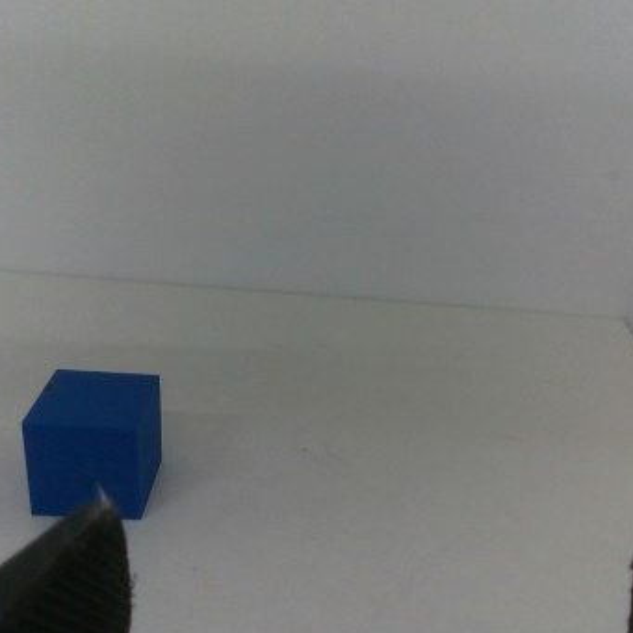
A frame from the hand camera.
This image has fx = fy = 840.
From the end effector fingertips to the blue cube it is 27.8cm.
